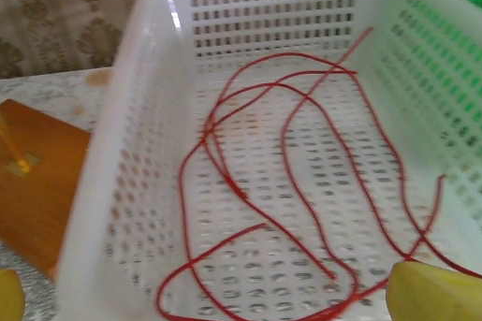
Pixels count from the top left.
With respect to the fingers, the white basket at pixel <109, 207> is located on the left.
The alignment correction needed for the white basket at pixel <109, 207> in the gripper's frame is 4.3 centimetres to the left and 2.7 centimetres down.
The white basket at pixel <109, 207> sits 17.2 centimetres from the camera.
